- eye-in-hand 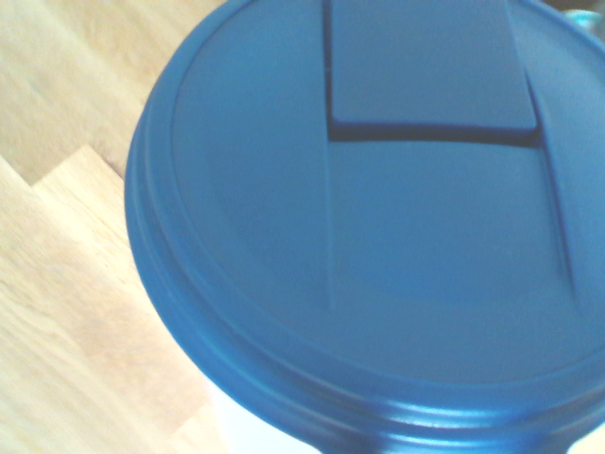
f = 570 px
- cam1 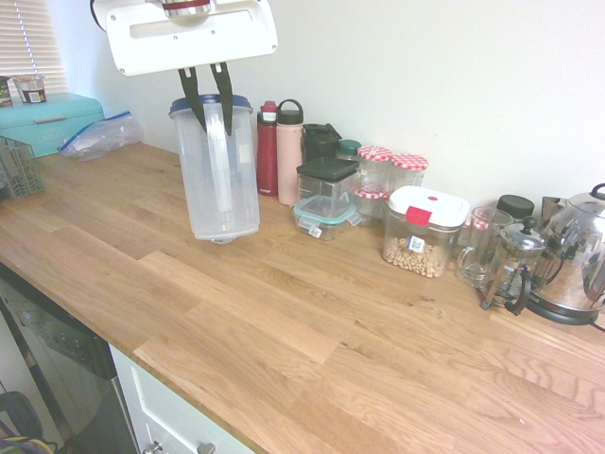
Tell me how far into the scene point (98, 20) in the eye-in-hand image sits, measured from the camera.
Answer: approx. 16.8 inches
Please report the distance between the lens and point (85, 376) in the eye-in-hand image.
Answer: approx. 15.9 inches
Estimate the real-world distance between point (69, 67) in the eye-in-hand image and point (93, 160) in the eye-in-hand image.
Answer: approx. 2.7 inches
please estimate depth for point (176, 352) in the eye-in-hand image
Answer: approx. 16.3 inches
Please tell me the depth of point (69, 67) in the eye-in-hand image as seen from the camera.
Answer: approx. 16.5 inches
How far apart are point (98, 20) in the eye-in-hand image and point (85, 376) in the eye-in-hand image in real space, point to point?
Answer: approx. 10.1 inches
